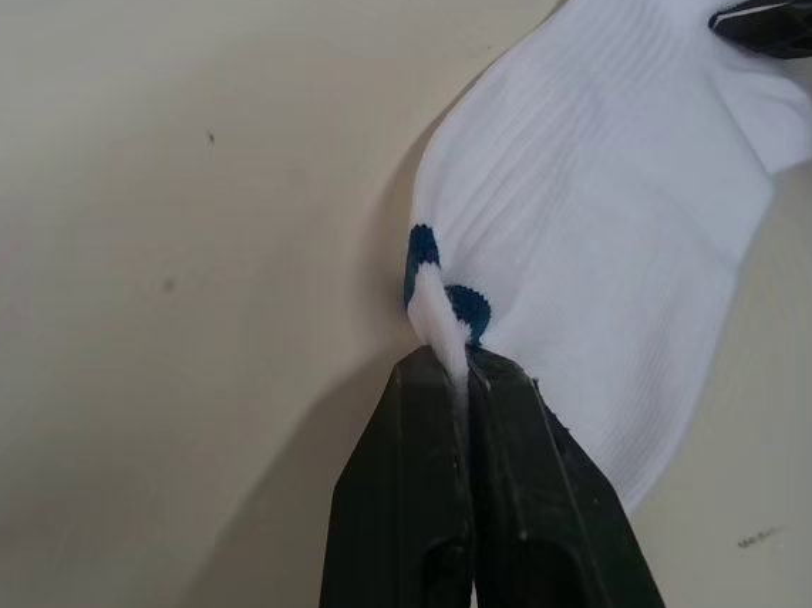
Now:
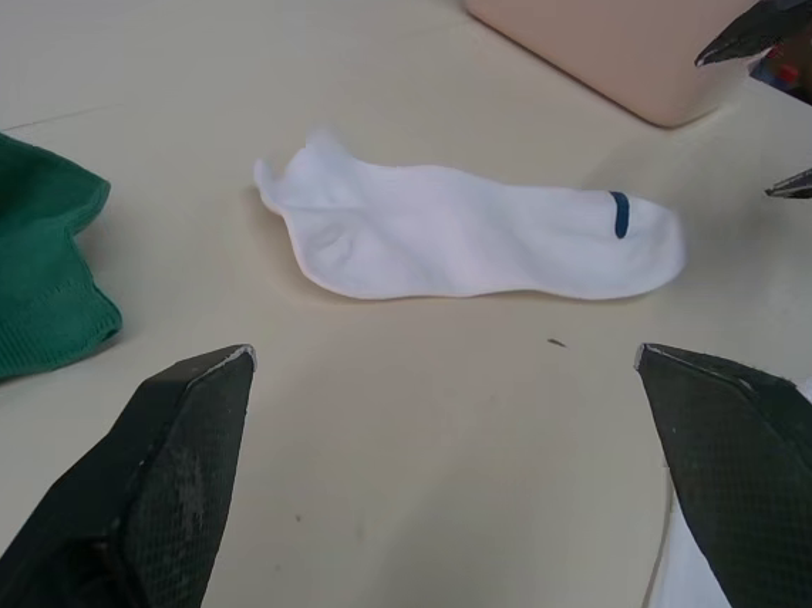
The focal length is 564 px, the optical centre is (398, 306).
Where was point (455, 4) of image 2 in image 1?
out of view
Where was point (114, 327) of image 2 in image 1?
out of view
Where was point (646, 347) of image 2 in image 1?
on the gripper
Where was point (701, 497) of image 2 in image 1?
on the gripper
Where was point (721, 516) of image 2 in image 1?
on the gripper
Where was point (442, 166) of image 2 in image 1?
out of view
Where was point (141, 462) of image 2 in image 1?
on the gripper
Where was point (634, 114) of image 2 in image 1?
out of view
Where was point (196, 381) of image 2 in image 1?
on the gripper
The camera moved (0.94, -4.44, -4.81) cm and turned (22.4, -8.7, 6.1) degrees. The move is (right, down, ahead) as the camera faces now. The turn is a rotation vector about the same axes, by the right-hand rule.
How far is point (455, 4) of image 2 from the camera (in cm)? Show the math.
Same point in image 1: out of view, so can't triangulate
Depth by eye: about 50.4 cm
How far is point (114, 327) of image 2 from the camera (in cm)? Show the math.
Same point in image 1: out of view, so can't triangulate
Depth by eye: about 17.2 cm
